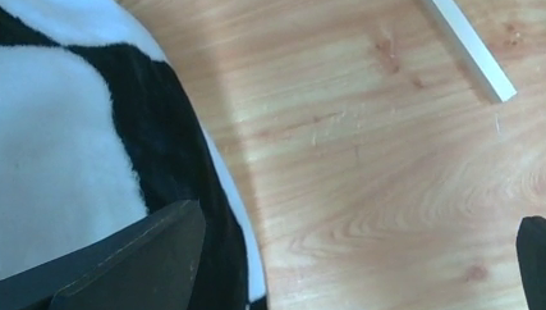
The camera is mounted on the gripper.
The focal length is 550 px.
Depth check: which is nearer the camera, the spot at pixel (x=530, y=261) or the spot at pixel (x=233, y=65)? spot at pixel (x=530, y=261)
How far does the camera sit from the spot at pixel (x=40, y=163)? Answer in centimeters. Digits only. 17.5
Report the depth value at the spot at pixel (x=418, y=62). Answer in centimeters. Digits only. 38.2
Measure the spot at pixel (x=24, y=250) to the spot at pixel (x=233, y=65), straight line. Answer in centimeters. Digits only. 25.5
Check whether the distance from the camera to the spot at pixel (x=24, y=250) is below 20 cm. yes
closer to camera: the spot at pixel (x=336, y=96) or the spot at pixel (x=28, y=305)? spot at pixel (x=28, y=305)
